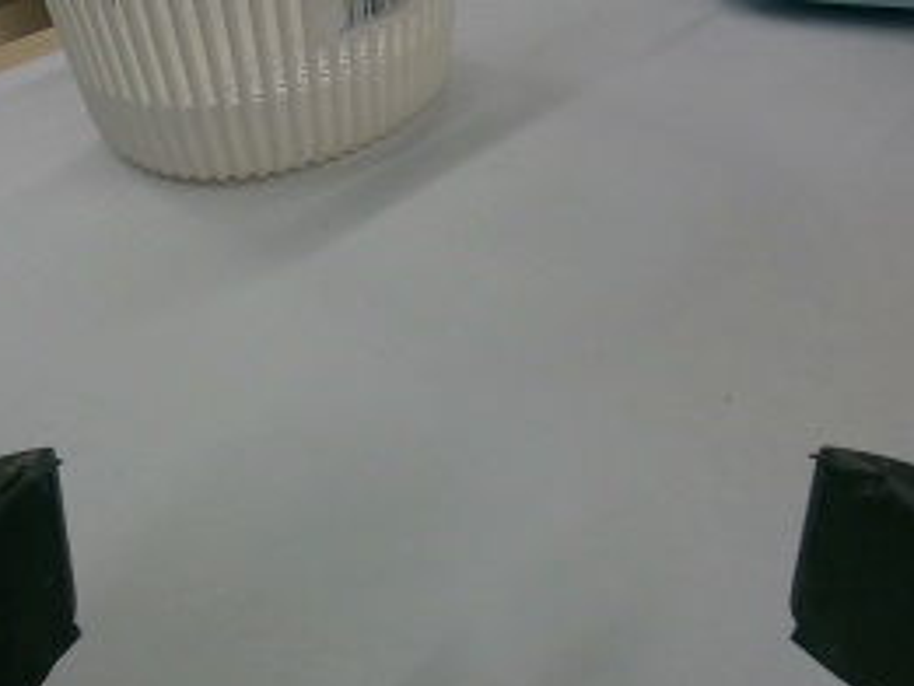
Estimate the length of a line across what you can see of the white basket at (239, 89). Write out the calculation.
True size ≈ 12.9 cm
Edge pixels: (82, 91), (435, 91)
Apparent size = 435 − 82 = 353 px
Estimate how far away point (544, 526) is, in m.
0.173
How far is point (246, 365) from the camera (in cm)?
21.6
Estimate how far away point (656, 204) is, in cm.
25.8
